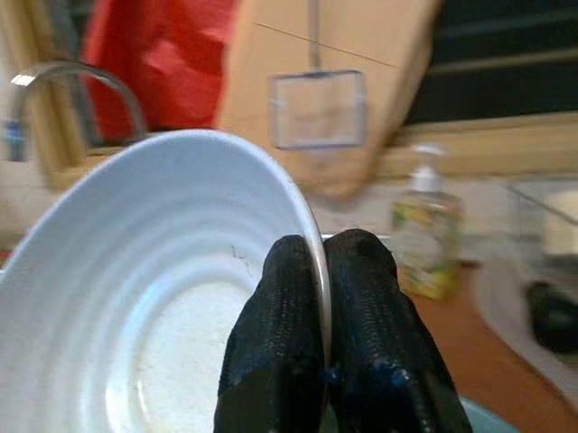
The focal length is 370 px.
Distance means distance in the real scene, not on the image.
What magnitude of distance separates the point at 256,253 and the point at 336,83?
1.331 ft

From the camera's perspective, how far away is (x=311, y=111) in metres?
0.51

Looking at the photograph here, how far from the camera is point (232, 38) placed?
0.55 metres

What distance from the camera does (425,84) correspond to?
0.56 meters

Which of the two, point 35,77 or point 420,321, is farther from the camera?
point 35,77

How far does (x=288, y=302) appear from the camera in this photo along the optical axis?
6.6cm

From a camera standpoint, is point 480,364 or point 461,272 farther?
point 461,272

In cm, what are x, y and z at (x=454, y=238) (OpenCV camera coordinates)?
(19.7, 3.2, 42.2)

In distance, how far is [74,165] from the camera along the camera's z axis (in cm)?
76.3

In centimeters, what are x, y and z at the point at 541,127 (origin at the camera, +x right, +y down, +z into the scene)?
(37.0, -12.1, 52.0)

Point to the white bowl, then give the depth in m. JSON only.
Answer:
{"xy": [153, 297], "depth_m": 0.169}

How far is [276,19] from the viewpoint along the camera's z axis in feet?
1.69

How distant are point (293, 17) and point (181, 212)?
44.7 centimetres

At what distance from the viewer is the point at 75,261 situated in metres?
0.17

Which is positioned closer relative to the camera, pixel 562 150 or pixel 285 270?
pixel 285 270

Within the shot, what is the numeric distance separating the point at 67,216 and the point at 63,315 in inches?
1.84

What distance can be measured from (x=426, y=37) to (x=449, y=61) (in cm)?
6.8

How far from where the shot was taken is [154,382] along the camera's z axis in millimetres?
151
